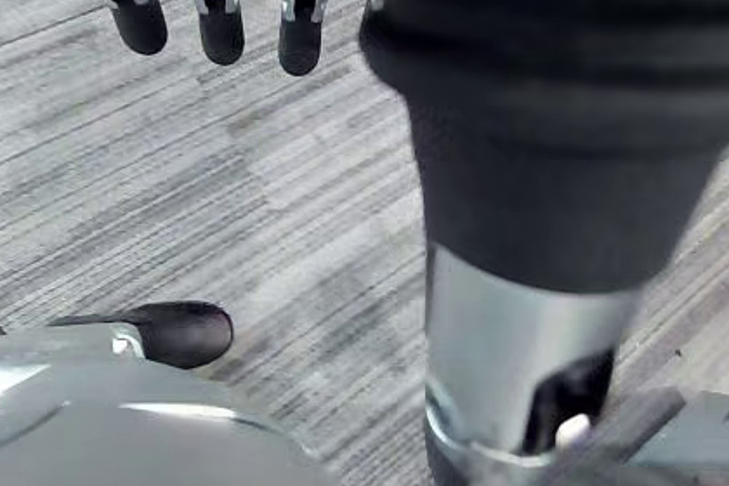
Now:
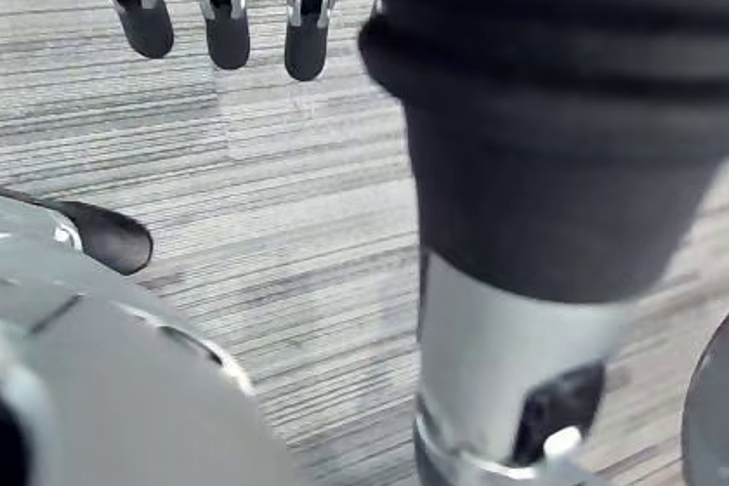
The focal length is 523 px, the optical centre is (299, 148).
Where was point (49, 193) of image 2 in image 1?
[117, 306]
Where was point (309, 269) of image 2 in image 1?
[387, 291]
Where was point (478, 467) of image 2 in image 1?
moved
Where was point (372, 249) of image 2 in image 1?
hidden
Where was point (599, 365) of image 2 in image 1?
on the gripper
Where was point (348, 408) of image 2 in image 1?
hidden
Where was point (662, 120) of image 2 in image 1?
on the gripper
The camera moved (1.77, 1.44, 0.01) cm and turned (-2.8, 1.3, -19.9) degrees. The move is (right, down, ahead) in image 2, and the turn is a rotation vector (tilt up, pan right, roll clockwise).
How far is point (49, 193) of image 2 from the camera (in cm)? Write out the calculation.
In image 1: (117, 306)
Lens distortion: small
Without the rotation = (117, 306) rotated by (2.8, -1.3, 19.9) degrees = (67, 207)
Shift in x = 67 - 49 = 18 px
Pixels from centre = 67 - 299 = -232 px
Depth = (focal length * move right - pixels from centre * move ahead) / shift = (523 * 1.77 - (-232) * 0.01) / 18 = (925.71 - (-2.32)) / 18 = 928.03 / 18 = 51.6 cm
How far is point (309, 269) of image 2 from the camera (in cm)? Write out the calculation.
In image 1: (387, 291)
Lens distortion: small
Without the rotation = (387, 291) rotated by (2.8, -1.3, 19.9) degrees = (325, 283)
Shift in x = 325 - 309 = 16 px
Pixels from centre = 325 - 299 = 26 px
Depth = (focal length * move right - pixels from centre * move ahead) / shift = (523 * 1.77 - 26 * 0.01) / 16 = (925.71 - 0.26) / 16 = 925.45 / 16 = 57.8 cm
